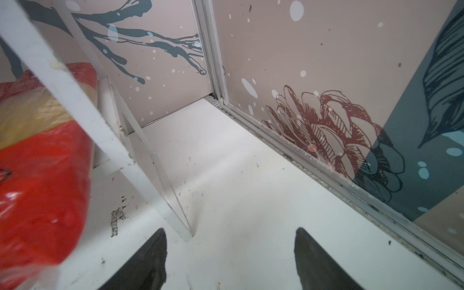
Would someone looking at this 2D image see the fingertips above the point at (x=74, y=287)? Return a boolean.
true
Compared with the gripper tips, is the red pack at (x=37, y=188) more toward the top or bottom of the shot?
top
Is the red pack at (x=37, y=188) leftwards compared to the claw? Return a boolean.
true
